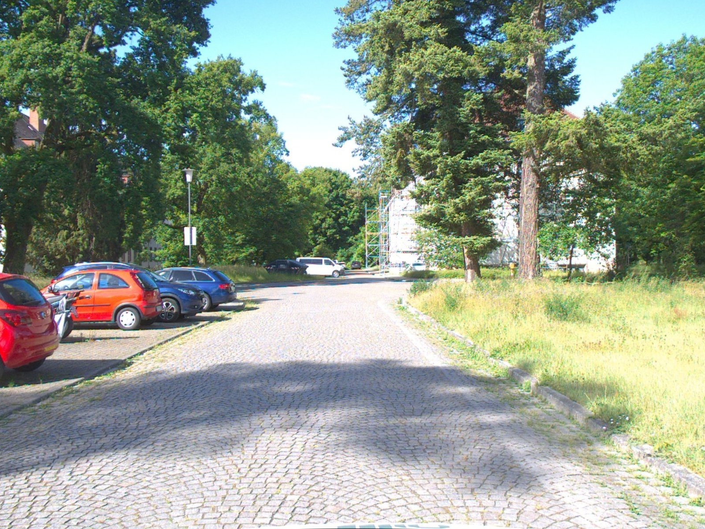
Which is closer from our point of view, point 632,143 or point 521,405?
point 521,405

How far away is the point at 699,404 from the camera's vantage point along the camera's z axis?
6250 mm

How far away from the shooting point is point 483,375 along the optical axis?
10.0m

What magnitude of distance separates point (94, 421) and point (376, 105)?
2747 centimetres

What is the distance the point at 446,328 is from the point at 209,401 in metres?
9.26

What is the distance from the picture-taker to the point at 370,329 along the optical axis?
53.2 ft

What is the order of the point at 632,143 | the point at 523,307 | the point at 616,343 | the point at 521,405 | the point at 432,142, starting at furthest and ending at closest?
the point at 432,142 → the point at 632,143 → the point at 523,307 → the point at 616,343 → the point at 521,405

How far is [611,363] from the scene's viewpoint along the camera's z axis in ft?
29.2

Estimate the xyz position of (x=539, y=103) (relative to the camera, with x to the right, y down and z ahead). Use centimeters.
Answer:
(818, -669, 3094)

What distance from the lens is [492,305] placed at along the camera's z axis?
59.4 feet

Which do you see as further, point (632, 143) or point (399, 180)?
point (399, 180)

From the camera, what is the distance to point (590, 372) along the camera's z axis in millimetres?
8568

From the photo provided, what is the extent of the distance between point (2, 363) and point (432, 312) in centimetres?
1256

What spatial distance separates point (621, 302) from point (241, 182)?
5905 centimetres

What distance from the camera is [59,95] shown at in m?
35.0

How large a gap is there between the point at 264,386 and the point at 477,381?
2750 millimetres

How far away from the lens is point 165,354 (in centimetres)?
1279

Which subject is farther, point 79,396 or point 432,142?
point 432,142

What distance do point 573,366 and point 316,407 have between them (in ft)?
11.5

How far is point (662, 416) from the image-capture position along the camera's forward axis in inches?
252

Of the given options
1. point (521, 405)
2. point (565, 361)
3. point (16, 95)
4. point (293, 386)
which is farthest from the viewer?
point (16, 95)

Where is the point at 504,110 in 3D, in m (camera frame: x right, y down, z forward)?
(7.52, -7.23, 35.05)

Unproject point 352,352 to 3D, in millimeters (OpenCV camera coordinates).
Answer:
(2, 1418, 12056)
